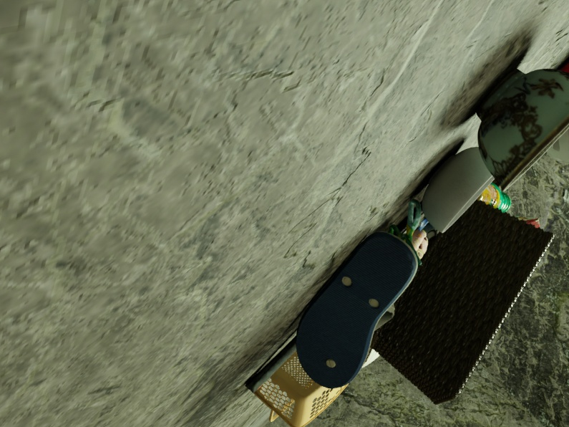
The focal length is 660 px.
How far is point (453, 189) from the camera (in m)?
0.907
